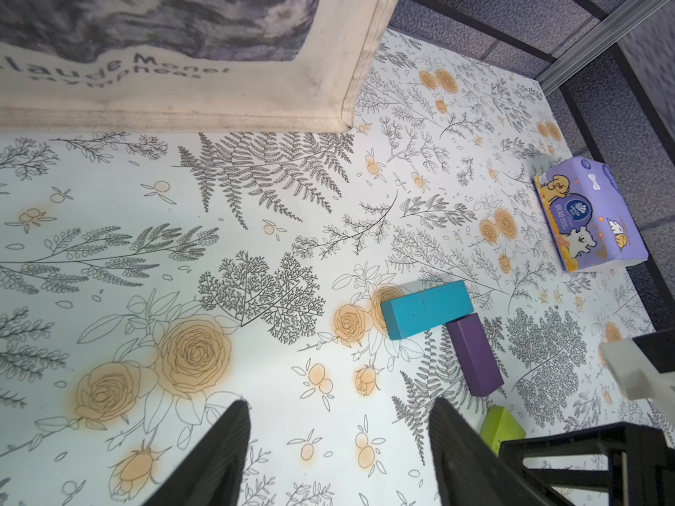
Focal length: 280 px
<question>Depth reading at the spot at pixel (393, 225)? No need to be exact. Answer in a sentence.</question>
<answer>The z-distance from the camera to the spot at pixel (393, 225) is 27 centimeters.</answer>
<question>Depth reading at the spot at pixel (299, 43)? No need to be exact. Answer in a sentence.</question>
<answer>The z-distance from the camera to the spot at pixel (299, 43) is 15 centimeters.</answer>
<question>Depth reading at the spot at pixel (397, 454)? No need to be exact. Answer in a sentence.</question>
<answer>The z-distance from the camera to the spot at pixel (397, 454) is 20 centimeters.</answer>
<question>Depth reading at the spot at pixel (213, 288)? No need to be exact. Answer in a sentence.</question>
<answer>The z-distance from the camera to the spot at pixel (213, 288) is 18 centimeters.</answer>
